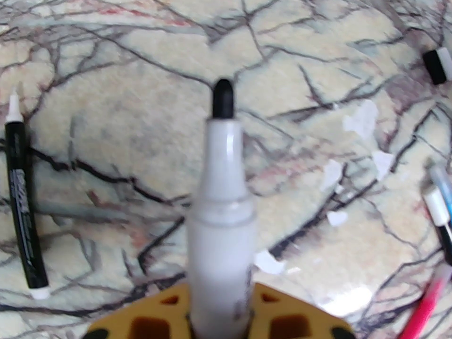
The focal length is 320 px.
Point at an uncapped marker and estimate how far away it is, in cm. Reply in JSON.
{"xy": [222, 190], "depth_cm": 5.8}
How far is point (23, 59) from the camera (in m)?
0.187
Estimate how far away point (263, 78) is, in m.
0.208
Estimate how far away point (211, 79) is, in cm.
20.3
